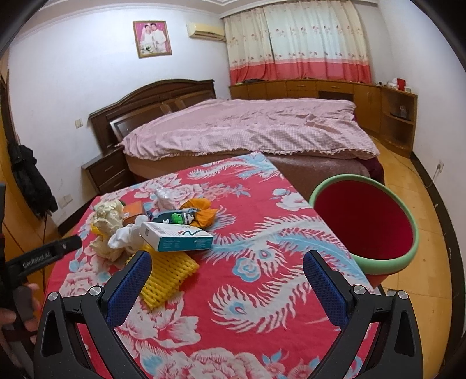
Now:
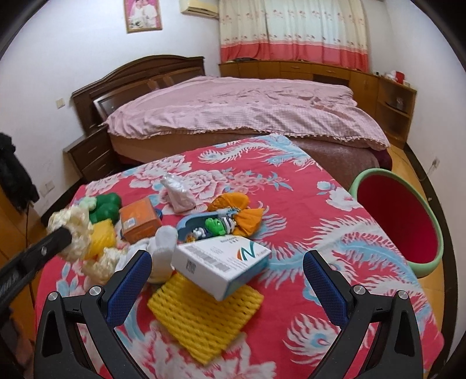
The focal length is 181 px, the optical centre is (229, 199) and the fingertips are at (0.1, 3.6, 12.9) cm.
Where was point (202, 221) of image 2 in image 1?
[170, 215]
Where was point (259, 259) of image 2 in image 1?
[195, 237]
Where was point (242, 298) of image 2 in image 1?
[181, 262]
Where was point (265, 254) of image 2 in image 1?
[204, 236]
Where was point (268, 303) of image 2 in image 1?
[205, 273]
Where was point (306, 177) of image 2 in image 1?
[266, 186]
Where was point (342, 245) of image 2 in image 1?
[278, 237]
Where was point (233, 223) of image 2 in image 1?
[190, 217]
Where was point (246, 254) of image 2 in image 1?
[187, 233]
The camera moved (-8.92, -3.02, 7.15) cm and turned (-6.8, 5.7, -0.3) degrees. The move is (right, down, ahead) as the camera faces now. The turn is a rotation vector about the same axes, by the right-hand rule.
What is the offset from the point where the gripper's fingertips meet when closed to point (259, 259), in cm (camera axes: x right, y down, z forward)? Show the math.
In image 1: (195, 237)
Lens distortion: small
Without the rotation = (195, 237) rotated by (6.8, -5.7, 0.3) degrees = (177, 215)
Disparity in x = 177 - 259 = -82 px
Pixels from centre = 177 - 229 = -52 px
Depth = (focal length · move right - pixels from centre · move ahead) / disparity = (181 · (-8.92) - (-52) · 7.15) / (-82) = (-1614.52 - (-371.8)) / (-82) = -1242.72 / (-82) = 15.2 cm
Right of the camera ≈ 2.7 cm
Down from the camera ≈ 5.3 cm
From the fingertips = (right, down, depth) - fingertips = (2.7, 5.3, 15.2) - (0.1, 3.6, 12.9) = (2.6, 1.7, 2.3) cm
Between the fingers? no
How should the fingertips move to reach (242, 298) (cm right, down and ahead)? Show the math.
In image 1: (181, 262)
Lens distortion: too large to triangulate
Depth by eye ≈ 13.5 cm
Right of the camera ≈ 1.1 cm
Down from the camera ≈ 8.3 cm
From the fingertips = (right, down, depth) - fingertips = (1.1, 8.3, 13.5) - (0.1, 3.6, 12.9) = (1.0, 4.7, 0.6) cm
Between the fingers? no
